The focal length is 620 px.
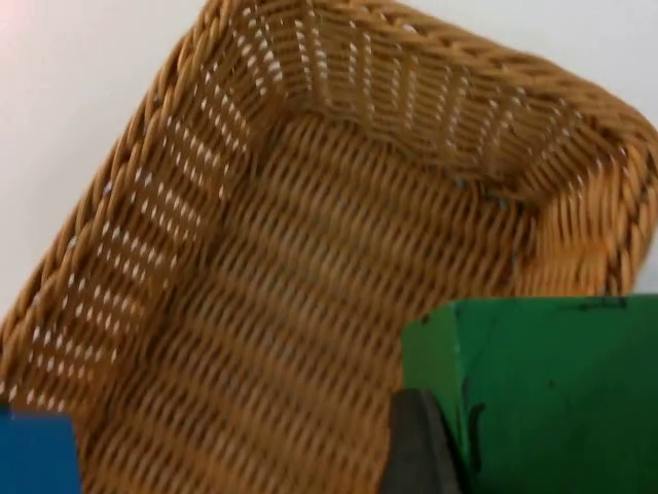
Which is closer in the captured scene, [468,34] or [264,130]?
[468,34]

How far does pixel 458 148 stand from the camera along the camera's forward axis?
284 mm

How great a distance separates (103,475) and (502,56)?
238 mm

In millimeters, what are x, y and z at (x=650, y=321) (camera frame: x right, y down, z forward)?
(50, 9, 99)

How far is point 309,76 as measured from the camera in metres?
0.287

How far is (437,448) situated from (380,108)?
219 mm

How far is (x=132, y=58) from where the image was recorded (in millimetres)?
336

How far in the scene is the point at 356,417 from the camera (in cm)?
26.8

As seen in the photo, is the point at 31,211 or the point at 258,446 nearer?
the point at 258,446

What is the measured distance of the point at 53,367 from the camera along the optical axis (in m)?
0.251

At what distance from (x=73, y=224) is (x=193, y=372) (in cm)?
8.2

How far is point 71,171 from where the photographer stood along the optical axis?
323 mm

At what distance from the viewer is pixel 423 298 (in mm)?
279

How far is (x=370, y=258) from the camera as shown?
286 millimetres

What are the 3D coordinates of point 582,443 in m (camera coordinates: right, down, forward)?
(0.038, 0.027, 0.095)

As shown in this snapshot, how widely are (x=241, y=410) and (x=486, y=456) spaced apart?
0.636 feet

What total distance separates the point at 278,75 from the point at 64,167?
0.122 m

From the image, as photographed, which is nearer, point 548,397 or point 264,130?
point 548,397

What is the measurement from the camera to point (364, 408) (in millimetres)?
270

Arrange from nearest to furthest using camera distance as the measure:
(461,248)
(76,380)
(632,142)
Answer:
(632,142) → (76,380) → (461,248)

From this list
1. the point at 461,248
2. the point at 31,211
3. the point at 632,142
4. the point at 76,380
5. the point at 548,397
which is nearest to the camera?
the point at 548,397

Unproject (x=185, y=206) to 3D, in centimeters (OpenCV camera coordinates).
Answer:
(-6.3, -2.6, 28.0)

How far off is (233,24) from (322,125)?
6.1 cm
